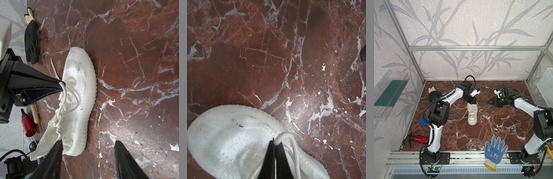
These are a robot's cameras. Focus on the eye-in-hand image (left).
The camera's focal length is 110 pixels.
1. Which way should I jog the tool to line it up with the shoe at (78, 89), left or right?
For the shoe at (78, 89), it's left.
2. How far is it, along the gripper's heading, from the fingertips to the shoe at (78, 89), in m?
Something like 0.135 m.
